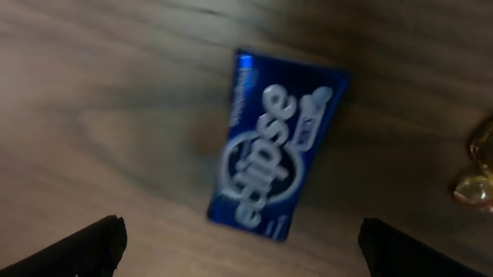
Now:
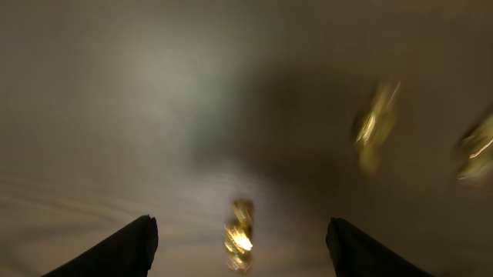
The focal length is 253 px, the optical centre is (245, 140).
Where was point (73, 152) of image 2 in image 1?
out of view
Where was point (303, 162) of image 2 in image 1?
out of view
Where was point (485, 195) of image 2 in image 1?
out of view
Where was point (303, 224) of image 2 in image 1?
out of view
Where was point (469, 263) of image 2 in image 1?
out of view
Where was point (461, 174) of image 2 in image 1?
out of view
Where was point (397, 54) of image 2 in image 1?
out of view
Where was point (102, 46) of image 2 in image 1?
out of view
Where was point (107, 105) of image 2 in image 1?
out of view
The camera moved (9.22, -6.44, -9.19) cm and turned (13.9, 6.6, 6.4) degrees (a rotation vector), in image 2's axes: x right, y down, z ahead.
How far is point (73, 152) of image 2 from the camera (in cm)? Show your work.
Match in image 1: out of view, so can't triangulate
Estimated depth ≈ 19.1 cm
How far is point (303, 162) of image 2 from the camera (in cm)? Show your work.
Match in image 1: out of view, so can't triangulate
Estimated depth ≈ 19.0 cm
